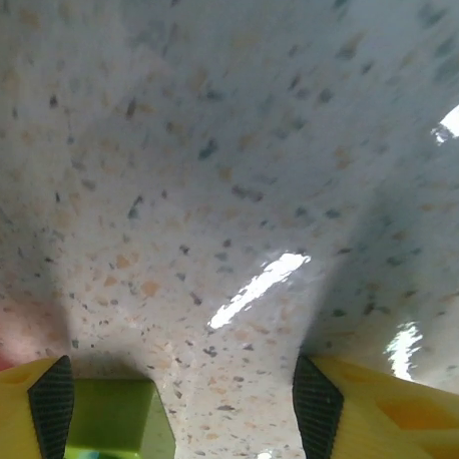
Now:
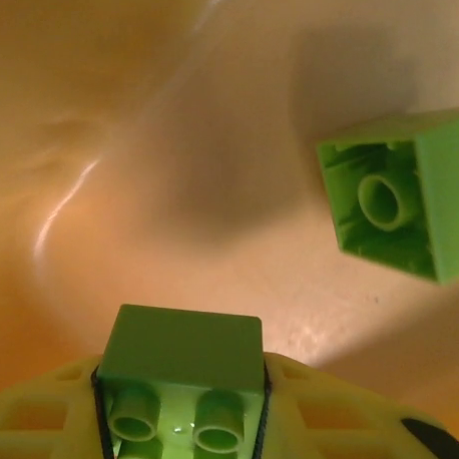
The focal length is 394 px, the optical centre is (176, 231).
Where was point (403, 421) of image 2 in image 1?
on the gripper
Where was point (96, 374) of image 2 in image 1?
on the gripper
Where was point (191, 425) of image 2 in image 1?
moved
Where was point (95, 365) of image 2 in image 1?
on the gripper
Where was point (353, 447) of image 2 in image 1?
on the gripper
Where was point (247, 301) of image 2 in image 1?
out of view
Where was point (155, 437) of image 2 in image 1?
moved
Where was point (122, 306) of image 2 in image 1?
moved
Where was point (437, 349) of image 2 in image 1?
out of view
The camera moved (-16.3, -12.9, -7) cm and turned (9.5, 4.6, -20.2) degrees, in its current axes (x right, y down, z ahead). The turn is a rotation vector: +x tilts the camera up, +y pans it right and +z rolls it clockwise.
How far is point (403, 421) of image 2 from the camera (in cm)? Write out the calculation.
In image 1: it moves with the camera, so can't triangulate
Depth ≈ 6.1 cm
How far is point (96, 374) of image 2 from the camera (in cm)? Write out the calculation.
In image 1: it moves with the camera, so can't triangulate
Depth ≈ 7.8 cm
